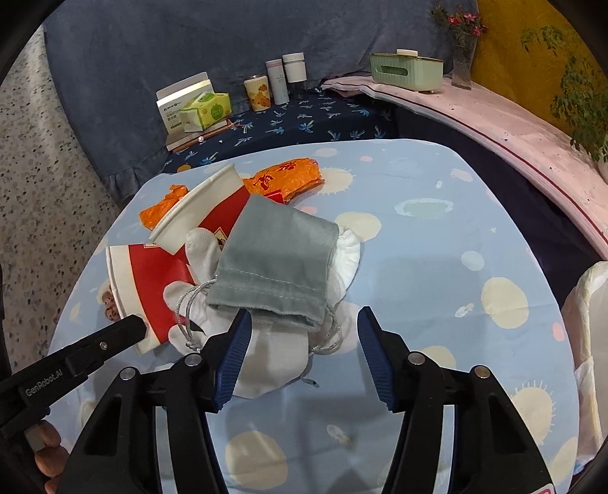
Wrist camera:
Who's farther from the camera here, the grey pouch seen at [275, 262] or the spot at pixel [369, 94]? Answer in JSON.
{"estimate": "spot at pixel [369, 94]"}

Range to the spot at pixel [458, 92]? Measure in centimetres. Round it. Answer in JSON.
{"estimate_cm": 54}

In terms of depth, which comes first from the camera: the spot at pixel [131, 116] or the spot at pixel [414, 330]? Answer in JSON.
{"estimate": "spot at pixel [414, 330]"}

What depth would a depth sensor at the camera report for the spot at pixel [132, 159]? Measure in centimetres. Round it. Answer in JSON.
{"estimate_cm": 64}

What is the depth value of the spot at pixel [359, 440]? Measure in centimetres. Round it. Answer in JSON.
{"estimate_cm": 11}

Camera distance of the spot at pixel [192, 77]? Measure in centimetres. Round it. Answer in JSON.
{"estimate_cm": 59}

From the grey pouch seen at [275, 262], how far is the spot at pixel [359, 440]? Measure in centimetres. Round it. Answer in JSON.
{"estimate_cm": 13}

